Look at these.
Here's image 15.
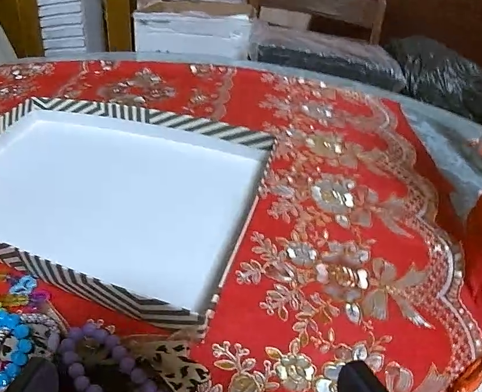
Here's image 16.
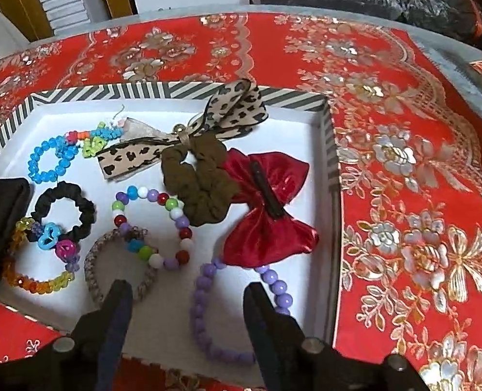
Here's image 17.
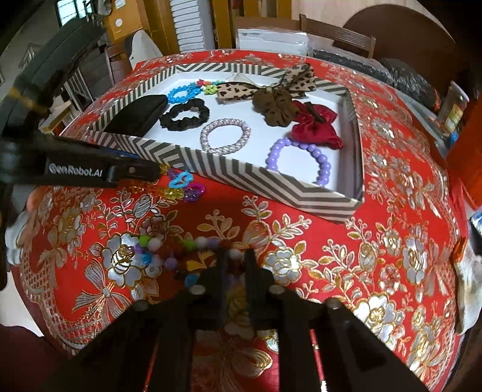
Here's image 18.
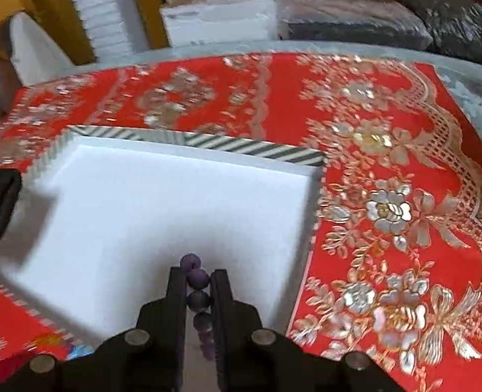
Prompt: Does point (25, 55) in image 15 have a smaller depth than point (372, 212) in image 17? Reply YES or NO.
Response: NO

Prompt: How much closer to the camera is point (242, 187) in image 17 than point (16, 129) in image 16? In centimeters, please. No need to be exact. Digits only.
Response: 11

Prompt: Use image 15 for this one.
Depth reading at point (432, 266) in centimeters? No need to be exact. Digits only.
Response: 31

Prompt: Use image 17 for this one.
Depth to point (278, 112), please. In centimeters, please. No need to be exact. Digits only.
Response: 19

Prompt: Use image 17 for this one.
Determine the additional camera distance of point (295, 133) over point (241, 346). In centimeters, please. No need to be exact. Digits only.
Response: 7

